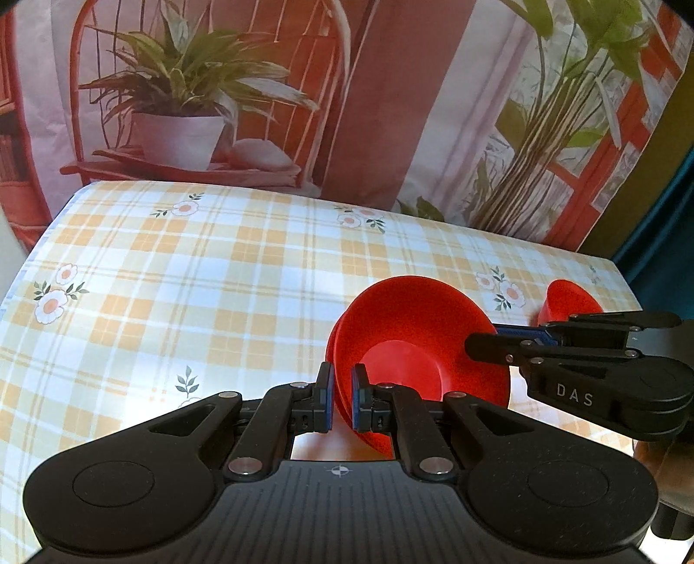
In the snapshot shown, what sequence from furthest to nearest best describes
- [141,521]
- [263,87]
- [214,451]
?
[263,87] → [214,451] → [141,521]

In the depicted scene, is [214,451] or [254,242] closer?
[214,451]

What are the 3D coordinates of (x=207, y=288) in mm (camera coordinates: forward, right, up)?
(243, -107, 4)

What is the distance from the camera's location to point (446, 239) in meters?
0.361

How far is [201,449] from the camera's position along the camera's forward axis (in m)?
0.064

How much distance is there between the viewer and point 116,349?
19.2cm

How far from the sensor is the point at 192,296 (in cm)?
23.5

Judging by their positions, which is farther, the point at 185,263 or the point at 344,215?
the point at 344,215

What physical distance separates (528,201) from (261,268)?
39.9cm

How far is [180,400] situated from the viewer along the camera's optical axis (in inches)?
7.27

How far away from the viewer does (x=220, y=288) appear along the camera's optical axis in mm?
246

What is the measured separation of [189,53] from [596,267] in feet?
2.204

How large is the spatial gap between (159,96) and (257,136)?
142 millimetres

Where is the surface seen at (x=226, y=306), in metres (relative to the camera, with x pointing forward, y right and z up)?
(0.238, -0.088, -0.010)

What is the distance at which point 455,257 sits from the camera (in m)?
0.342

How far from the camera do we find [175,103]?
1.013 ft

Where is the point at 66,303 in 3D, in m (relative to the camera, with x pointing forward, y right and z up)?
(0.198, -0.228, -0.008)

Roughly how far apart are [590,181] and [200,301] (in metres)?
0.551

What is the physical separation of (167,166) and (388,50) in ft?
1.041

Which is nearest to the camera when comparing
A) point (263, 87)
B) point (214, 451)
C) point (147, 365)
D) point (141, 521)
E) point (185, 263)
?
point (141, 521)

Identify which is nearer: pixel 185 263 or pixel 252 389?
pixel 252 389

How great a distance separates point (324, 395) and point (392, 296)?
0.107 m

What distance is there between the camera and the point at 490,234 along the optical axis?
40.6 centimetres
